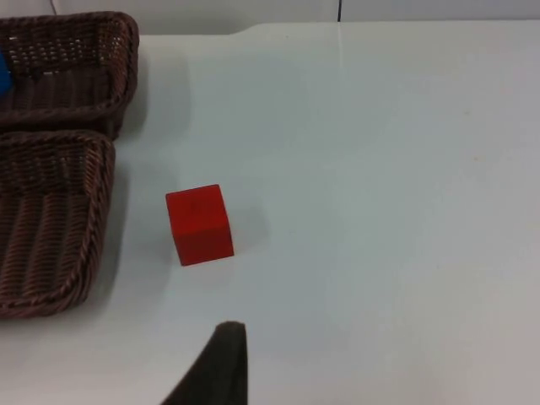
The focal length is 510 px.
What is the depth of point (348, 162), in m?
0.545
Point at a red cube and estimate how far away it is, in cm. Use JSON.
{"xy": [198, 224], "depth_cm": 43.4}
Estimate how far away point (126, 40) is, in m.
0.588
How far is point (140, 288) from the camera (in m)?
0.451
